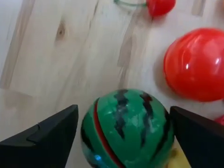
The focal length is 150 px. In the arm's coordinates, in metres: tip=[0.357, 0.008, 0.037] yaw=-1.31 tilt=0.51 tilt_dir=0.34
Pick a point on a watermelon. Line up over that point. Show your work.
Watermelon: pixel (126, 123)
Spot straight below the gripper: (125, 111)
Error right in the picture ≈ 0.000 m
Error up in the picture ≈ -0.006 m
Picture right, in the arm's axes = (cos(yaw), sin(yaw)) = (cos(-1.31), sin(-1.31)) = (0.258, -0.966)
Picture up, in the arm's axes = (-sin(yaw), cos(yaw)) = (0.966, 0.258)
Move = error right × picture right + error up × picture up = 0.000 × (0.258, -0.966) + (-0.006) × (0.966, 0.258) = (-0.006, -0.002) m
Goal = tip + move = (0.357, 0.008) + (-0.006, -0.002) = (0.351, 0.006) m
Length of the move = √((-0.006)² + (-0.002)²) = 0.006 m
Lined up already (within 0.02 m)? 0.006 < 0.02, so yes
